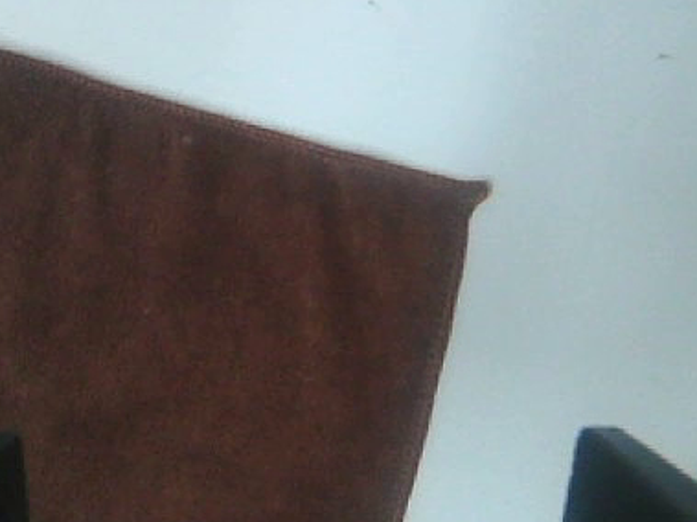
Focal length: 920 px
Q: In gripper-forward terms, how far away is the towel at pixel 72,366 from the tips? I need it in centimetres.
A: 16.4 centimetres.
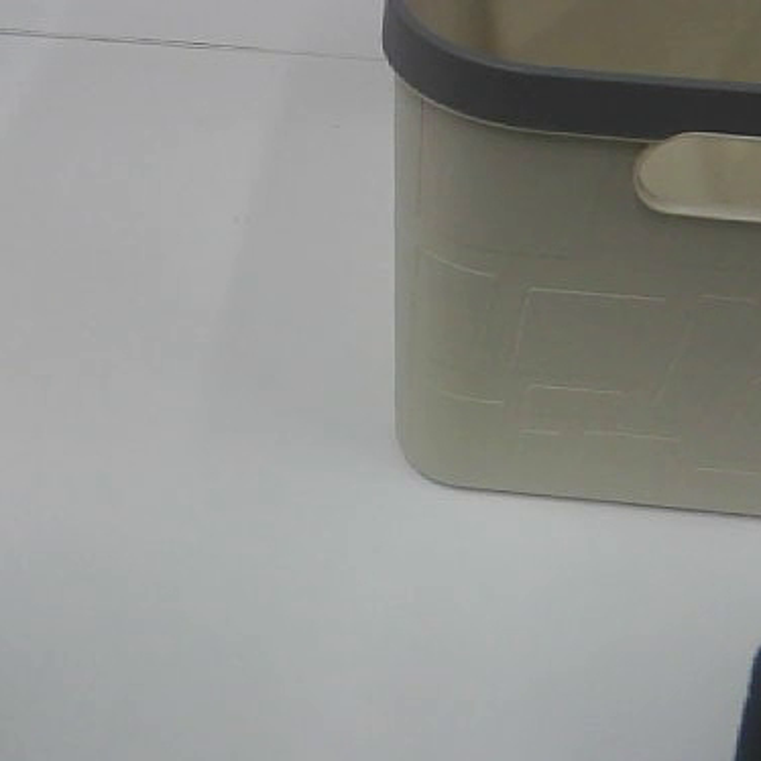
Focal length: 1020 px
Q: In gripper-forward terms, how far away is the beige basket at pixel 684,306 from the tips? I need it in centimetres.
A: 23.5 centimetres.
